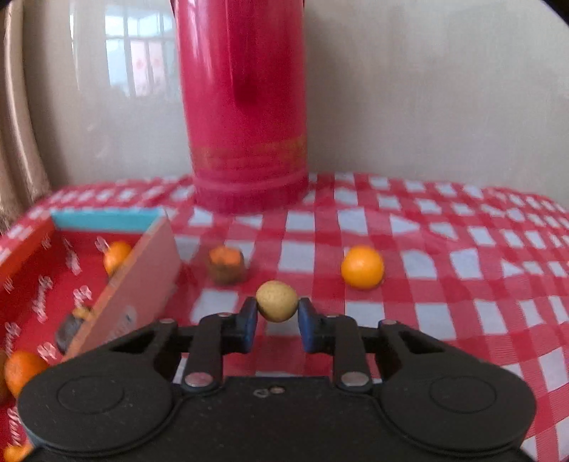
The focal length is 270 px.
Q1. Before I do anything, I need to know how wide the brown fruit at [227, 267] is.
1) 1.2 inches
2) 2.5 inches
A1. 1

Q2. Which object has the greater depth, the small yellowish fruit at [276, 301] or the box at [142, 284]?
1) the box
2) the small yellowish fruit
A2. 1

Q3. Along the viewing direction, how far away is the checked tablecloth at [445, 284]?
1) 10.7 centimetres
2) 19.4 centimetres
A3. 2

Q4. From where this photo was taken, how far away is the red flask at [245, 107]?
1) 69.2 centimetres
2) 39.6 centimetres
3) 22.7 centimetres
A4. 3

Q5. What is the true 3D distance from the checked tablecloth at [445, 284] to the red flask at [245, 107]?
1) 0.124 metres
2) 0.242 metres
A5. 2

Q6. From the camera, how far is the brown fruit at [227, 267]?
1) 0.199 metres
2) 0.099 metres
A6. 1

